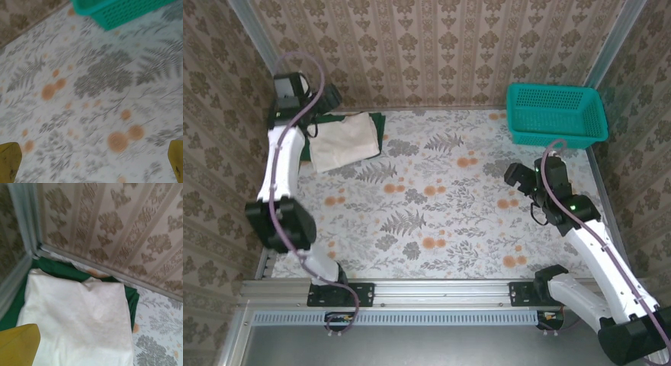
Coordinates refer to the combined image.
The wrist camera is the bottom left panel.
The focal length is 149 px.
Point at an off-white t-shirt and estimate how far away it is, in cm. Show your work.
Pixel: (78, 316)
Edge pixels: (18, 317), (129, 317)
Span in the image = 129 - 18 = 111 px
Real span ≈ 25.5 cm
Distance = focal length · real span / span in the image = 149 · 25.5 / 111 = 34.2 cm
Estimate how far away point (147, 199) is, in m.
0.317
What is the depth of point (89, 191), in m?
0.335
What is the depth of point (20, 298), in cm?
35.2
